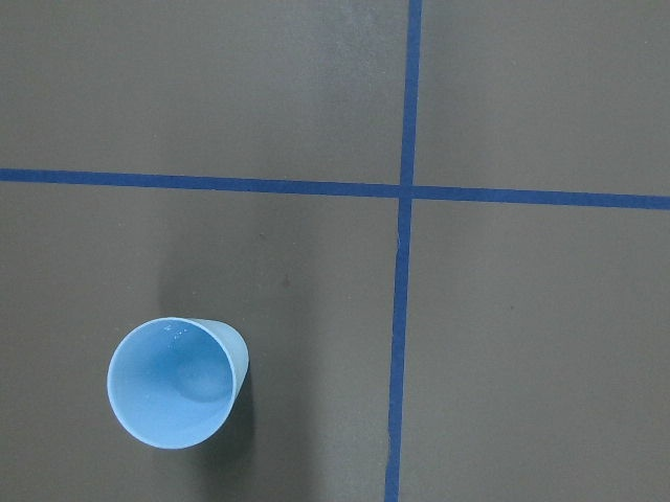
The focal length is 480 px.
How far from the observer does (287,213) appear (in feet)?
1.220

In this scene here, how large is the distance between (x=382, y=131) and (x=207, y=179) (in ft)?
0.460

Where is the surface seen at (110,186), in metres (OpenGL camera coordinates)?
(-0.176, 0.049, -0.377)

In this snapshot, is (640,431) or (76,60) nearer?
(640,431)

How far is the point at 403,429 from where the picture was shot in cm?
36.3

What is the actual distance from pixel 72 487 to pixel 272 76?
1.159 feet

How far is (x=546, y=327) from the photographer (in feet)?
1.189

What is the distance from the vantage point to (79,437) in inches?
14.61

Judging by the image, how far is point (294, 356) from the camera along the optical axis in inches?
14.49

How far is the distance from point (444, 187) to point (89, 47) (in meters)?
0.301

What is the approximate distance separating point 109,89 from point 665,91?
430mm

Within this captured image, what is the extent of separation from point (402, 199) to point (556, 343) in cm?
15.8

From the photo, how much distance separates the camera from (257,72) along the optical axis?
0.377 metres

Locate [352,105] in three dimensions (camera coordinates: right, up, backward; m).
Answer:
(0.013, 0.112, -0.374)

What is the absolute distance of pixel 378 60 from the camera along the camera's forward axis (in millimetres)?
374

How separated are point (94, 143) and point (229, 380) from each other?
0.213 metres

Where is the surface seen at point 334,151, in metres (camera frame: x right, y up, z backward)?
(-0.001, 0.076, -0.373)

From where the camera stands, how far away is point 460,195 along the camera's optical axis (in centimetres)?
36.8

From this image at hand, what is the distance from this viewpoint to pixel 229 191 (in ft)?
1.227
